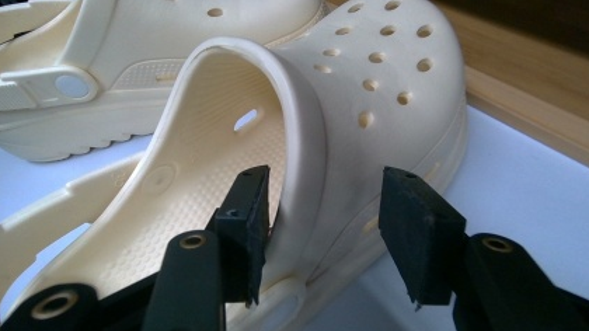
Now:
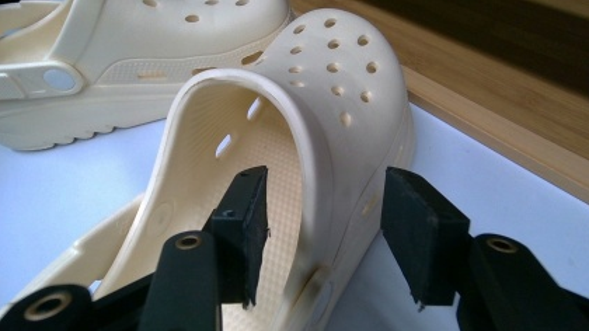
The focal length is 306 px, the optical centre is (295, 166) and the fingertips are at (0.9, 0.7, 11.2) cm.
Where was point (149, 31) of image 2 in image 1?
[168, 28]
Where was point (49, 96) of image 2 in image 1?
[62, 104]
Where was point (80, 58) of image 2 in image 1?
[94, 61]
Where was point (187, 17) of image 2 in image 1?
[209, 11]
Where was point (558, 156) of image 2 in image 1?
out of view
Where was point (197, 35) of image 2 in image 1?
[221, 31]
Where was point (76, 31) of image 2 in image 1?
[88, 31]
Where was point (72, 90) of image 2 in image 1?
[86, 97]
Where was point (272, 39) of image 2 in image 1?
[308, 29]
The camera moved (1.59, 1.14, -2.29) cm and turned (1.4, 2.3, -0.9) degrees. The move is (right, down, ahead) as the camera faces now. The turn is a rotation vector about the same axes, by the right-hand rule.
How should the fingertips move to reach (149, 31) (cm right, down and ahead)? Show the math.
Same point in image 1: (168, 28)
Lens distortion: small
Without the rotation = (168, 28) rotated by (-1.4, -2.3, 0.9) degrees = (157, 33)
Shift in x = 157 - 149 = 8 px, too small to triangulate
Depth by eye ≈ 19.4 cm
Right of the camera ≈ -9.4 cm
Down from the camera ≈ -8.7 cm
From the fingertips = (right, down, depth) - fingertips = (-9.4, -8.7, 19.4) - (0.9, 0.7, 11.2) = (-10.3, -9.4, 8.2) cm
Is that point where the fingertips would close? no
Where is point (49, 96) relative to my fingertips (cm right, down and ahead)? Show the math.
Same point in image 1: (62, 104)
Lens distortion: small
Without the rotation = (62, 104) rotated by (-1.4, -2.3, 0.9) degrees = (44, 106)
Shift in y = 106 - 96 = 10 px
Pixels from centre = 106 - 166 = -60 px
Depth = (focal length * move down - pixels from centre * move ahead) / shift = (306 * 1.14 - (-60) * (-2.29)) / 10 = (348.84 - 137.4) / 10 = 211.44 / 10 = 21.1 cm
Right of the camera ≈ -17.1 cm
Down from the camera ≈ -5.0 cm
From the fingertips = (right, down, depth) - fingertips = (-17.1, -5.0, 21.1) - (0.9, 0.7, 11.2) = (-18.0, -5.7, 9.9) cm
Is that point where the fingertips would close? no
